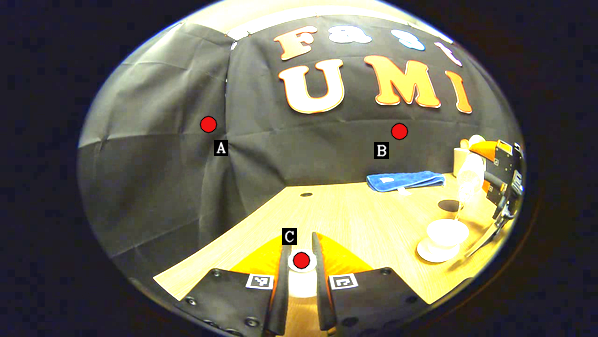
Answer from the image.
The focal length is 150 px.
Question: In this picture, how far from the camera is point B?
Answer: Approx. 54.3 cm

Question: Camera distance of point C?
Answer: Approx. 9.6 cm

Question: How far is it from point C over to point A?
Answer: Approx. 67.3 cm

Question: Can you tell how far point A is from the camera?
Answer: Approx. 53.8 cm

